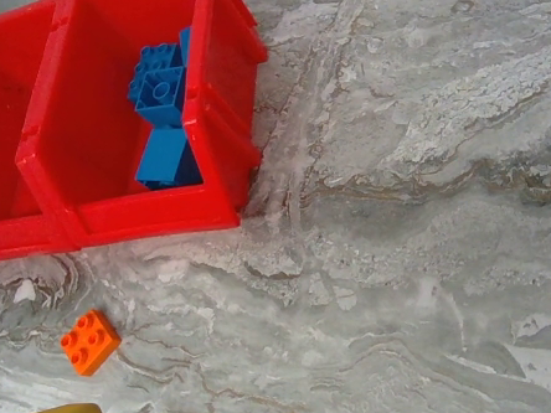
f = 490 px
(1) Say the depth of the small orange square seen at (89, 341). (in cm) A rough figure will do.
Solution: 31 centimeters
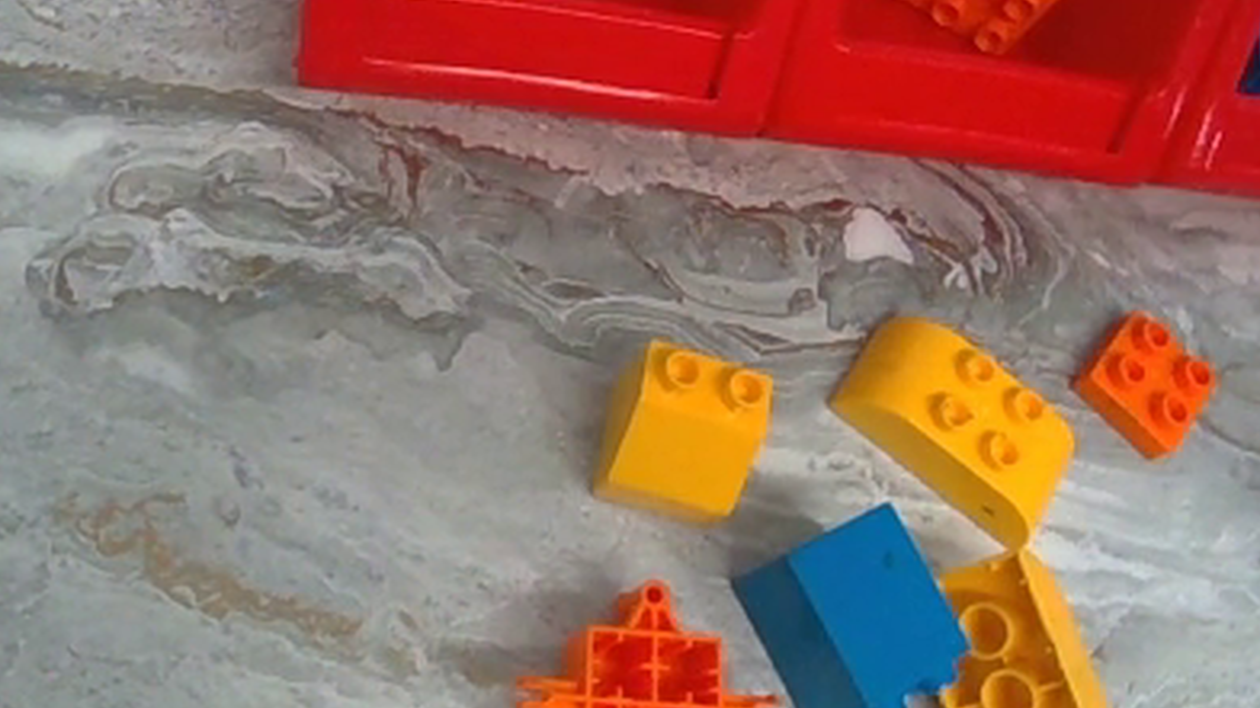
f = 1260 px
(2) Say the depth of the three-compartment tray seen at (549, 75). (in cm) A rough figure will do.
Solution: 31 centimeters
